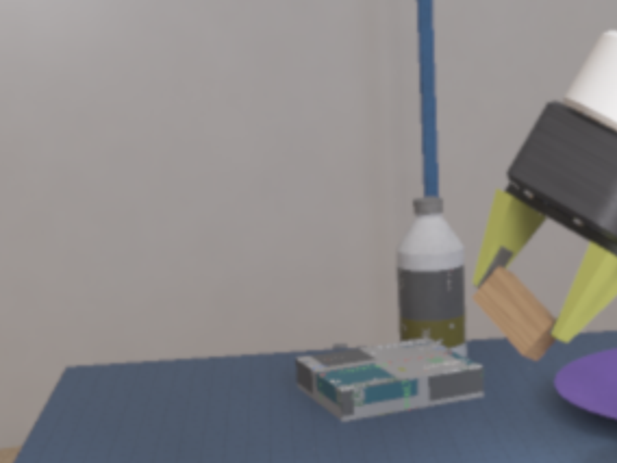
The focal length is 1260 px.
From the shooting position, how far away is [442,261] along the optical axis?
123.4 cm

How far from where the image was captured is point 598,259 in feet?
1.982

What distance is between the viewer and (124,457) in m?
1.042

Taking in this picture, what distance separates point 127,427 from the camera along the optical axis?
111.9 centimetres

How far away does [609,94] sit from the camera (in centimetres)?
60.5

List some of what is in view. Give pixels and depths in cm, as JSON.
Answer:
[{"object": "block", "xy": [515, 314], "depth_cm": 63.7}]

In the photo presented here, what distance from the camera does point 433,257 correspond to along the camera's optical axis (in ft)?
4.042

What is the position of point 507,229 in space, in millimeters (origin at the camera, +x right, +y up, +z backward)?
(104, 1, -654)

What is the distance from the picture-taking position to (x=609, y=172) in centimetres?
60.1

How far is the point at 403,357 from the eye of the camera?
117.8 cm
